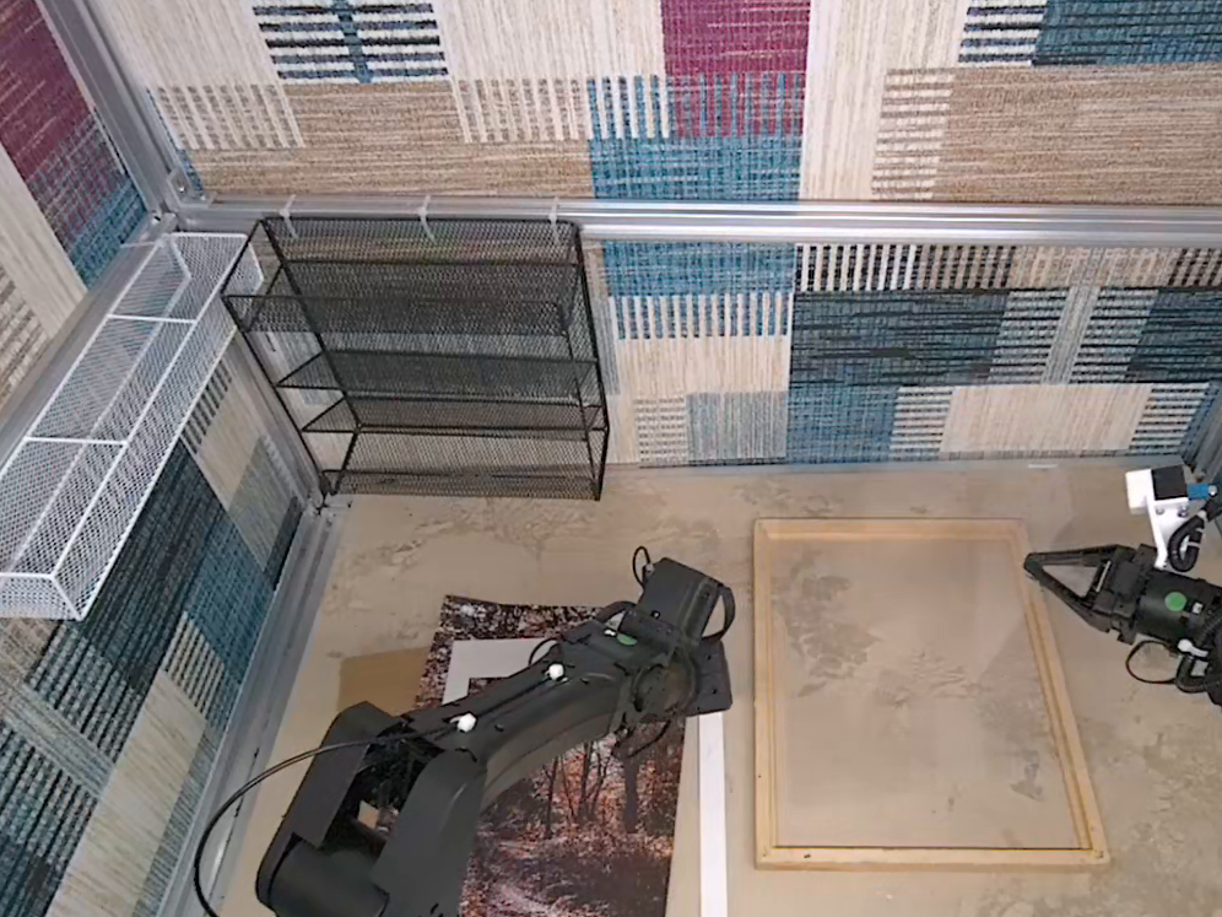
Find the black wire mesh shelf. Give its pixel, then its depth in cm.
(418, 357), 112.7 cm
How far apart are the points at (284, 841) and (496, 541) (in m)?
0.685
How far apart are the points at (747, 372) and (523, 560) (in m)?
0.363
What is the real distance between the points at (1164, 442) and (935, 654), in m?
0.490
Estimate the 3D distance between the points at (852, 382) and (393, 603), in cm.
62.5
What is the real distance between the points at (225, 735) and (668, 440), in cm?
63.5
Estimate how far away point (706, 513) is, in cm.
119.7
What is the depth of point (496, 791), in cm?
55.8
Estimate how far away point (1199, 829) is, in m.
0.926
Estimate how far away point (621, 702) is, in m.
0.666
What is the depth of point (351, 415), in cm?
115.8
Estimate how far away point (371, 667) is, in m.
1.044
